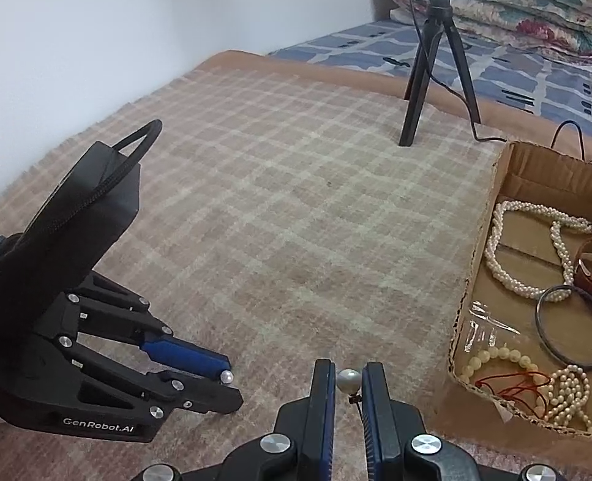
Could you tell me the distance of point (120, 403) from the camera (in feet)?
0.458

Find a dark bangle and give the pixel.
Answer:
(576, 325)

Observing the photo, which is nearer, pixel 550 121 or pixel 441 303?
pixel 441 303

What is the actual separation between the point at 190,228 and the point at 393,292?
19.0 cm

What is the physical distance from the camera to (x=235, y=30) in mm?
738

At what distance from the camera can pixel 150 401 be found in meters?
0.153

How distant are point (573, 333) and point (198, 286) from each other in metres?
0.282

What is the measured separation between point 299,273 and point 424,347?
0.354 feet

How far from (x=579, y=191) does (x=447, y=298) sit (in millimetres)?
183

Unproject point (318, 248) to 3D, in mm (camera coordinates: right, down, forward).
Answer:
(18, 6, 301)

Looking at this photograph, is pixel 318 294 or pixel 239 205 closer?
pixel 318 294

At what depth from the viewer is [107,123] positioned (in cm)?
55.9

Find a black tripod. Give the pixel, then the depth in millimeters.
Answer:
(423, 67), 389 millimeters

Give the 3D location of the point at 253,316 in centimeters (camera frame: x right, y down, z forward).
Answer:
(-3.0, 5.3, 25.9)

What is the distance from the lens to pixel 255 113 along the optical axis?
50.5cm

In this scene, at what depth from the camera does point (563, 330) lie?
0.209 m

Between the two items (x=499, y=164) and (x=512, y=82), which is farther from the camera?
(x=512, y=82)

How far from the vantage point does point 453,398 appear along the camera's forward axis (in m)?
0.149

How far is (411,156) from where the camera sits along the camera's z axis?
390mm
